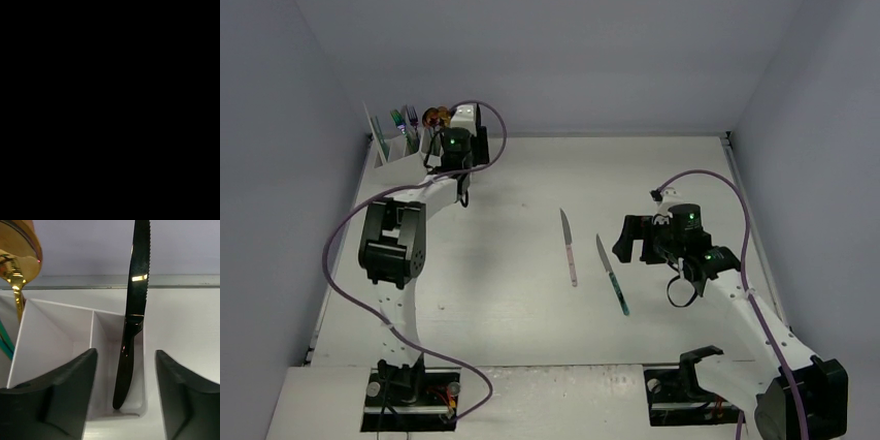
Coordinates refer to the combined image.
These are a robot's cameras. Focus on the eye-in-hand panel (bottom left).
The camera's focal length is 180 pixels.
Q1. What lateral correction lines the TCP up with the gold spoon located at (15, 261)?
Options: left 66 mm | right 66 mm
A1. left 66 mm

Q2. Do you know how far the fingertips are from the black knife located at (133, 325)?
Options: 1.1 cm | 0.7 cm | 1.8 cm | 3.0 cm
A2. 3.0 cm

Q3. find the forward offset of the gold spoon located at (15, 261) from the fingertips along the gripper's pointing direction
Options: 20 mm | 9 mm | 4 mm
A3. 20 mm

